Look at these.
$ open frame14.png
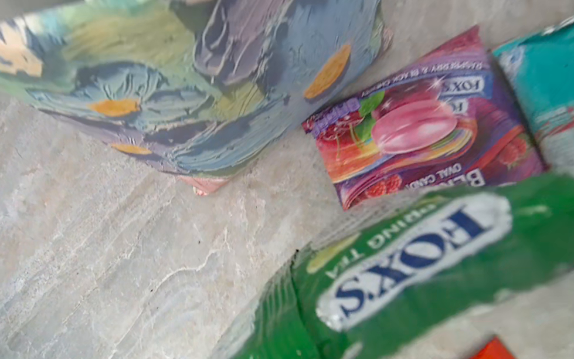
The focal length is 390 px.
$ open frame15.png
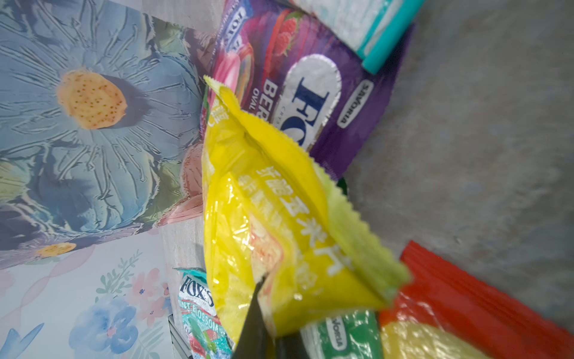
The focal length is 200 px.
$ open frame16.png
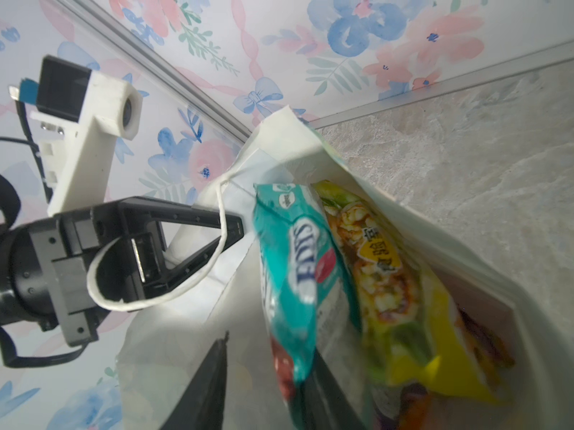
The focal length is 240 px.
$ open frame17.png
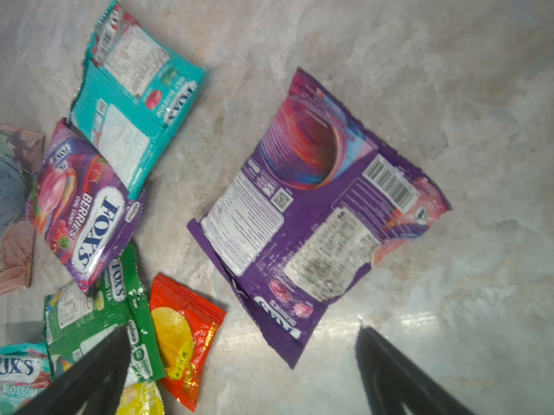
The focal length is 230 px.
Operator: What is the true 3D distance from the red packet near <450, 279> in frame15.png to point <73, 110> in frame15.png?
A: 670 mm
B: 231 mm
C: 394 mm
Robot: B
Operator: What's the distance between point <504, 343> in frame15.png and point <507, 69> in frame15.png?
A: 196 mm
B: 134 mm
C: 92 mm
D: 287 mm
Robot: C
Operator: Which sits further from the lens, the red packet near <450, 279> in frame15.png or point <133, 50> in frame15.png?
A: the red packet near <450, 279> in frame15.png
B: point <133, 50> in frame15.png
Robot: B
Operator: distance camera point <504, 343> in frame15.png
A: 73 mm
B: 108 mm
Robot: A
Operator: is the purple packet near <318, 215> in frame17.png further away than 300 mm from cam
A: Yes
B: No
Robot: B
